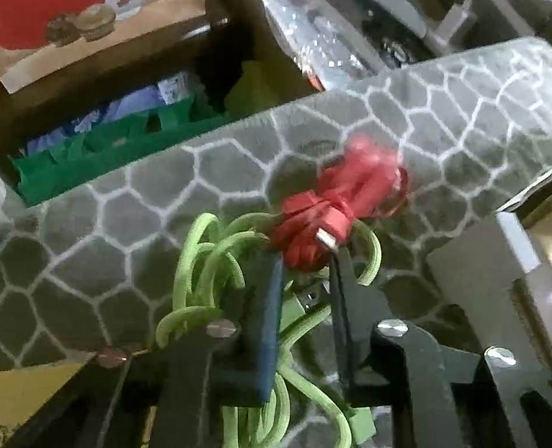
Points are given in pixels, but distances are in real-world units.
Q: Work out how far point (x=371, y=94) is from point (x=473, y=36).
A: approximately 414 mm
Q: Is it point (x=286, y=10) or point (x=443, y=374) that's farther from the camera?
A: point (x=286, y=10)
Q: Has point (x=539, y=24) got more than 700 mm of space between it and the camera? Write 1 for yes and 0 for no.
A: 0
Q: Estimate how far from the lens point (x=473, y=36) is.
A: approximately 441 mm
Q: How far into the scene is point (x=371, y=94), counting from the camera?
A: approximately 193 mm
